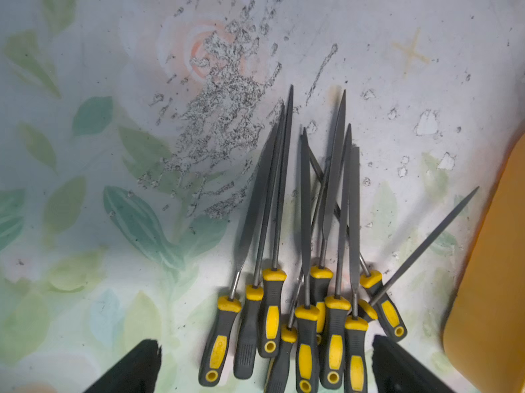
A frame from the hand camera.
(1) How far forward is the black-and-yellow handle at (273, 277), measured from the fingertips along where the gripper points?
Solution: 56 mm
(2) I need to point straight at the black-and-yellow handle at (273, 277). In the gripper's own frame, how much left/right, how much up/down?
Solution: Right by 5 mm; down by 21 mm
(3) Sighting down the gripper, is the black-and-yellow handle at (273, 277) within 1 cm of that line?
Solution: No
